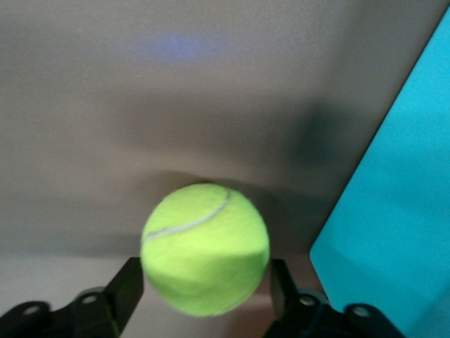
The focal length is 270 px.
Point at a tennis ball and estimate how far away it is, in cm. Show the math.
Pixel: (205, 246)
Edges: (169, 195), (241, 303)
Apparent span = sqrt((241 - 169)^2 + (303 - 195)^2) = 130 px
Physical span: about 6.2 cm
Distance = focal length * physical span / apparent span = 270 * 6.2 / 130 = 12.9 cm
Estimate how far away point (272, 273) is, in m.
0.142
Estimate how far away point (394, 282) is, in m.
0.119
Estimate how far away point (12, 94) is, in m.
0.120
